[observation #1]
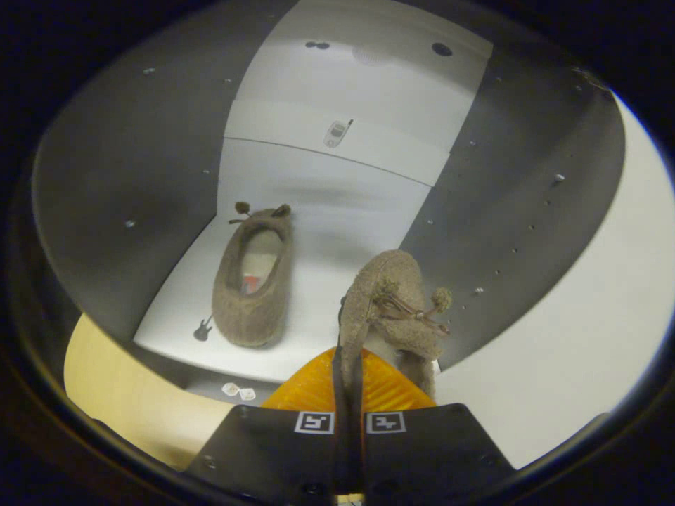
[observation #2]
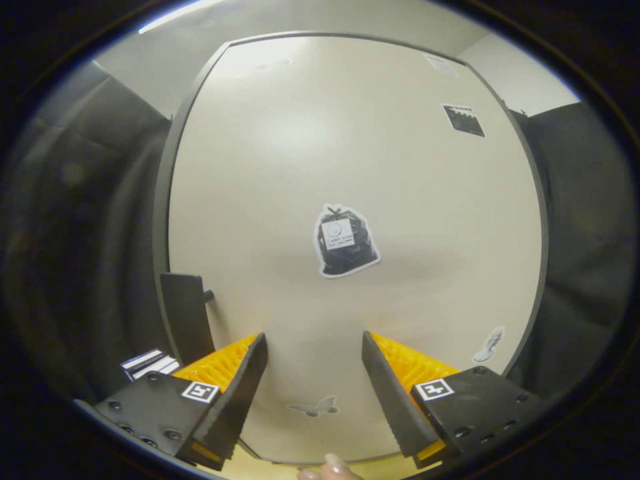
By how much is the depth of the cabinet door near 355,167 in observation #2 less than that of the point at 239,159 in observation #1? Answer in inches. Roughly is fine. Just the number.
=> 6
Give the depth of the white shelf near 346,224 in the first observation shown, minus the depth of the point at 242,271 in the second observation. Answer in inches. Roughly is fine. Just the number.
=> 10
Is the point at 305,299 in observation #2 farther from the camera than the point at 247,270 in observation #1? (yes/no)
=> No
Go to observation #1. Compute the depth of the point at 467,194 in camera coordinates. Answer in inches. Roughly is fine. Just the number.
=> 10
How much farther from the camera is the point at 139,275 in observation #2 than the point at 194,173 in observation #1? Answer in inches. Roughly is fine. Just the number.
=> 13
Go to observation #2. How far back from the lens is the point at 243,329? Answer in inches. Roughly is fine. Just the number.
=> 6
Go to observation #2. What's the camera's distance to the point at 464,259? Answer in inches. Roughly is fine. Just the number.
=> 6
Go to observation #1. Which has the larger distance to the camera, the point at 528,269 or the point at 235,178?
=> point at 235,178
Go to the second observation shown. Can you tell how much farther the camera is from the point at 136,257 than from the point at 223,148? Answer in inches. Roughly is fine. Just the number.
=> 16
